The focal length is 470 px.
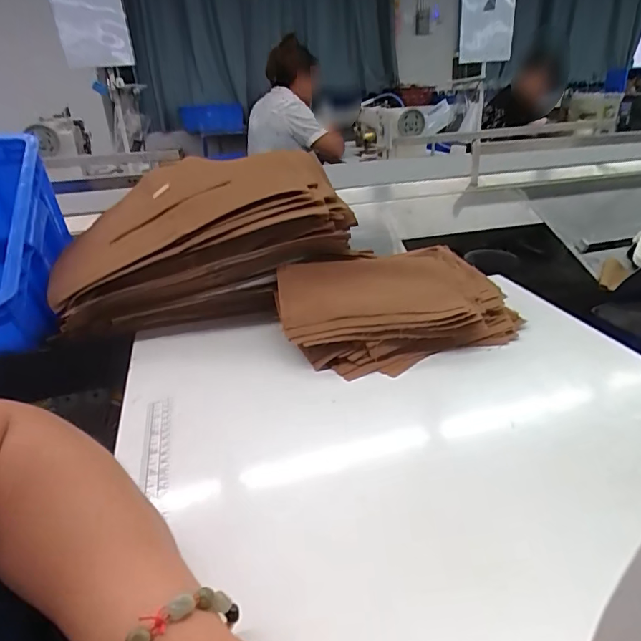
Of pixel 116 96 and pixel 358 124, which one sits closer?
pixel 116 96

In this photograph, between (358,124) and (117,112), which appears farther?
(358,124)

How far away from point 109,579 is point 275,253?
1.289 ft

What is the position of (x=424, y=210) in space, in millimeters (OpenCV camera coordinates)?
(221, -235, 995)

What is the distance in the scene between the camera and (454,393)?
1.616 ft

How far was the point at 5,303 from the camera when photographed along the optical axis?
52.0 centimetres

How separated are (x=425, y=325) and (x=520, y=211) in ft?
2.10

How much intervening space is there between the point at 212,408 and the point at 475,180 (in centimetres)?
85.3

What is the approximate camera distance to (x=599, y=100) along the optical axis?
2.17m

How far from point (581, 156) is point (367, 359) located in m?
0.96

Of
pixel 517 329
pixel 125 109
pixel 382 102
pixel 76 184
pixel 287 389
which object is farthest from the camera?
pixel 382 102

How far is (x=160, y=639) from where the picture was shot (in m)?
0.21

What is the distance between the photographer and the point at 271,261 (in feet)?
1.87

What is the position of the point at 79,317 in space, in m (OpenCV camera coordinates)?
(-0.287, -0.003, 0.560)

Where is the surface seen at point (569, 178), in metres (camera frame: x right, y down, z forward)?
(0.595, -0.339, 1.114)

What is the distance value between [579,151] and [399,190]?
47.2 cm

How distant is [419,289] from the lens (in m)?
0.55

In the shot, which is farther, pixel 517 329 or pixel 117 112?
pixel 117 112

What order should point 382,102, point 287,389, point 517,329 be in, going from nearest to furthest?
point 287,389, point 517,329, point 382,102

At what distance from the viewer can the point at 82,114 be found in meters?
1.75

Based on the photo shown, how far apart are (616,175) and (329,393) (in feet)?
3.47

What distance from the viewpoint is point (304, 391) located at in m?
0.50

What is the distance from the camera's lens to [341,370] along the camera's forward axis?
0.50 metres
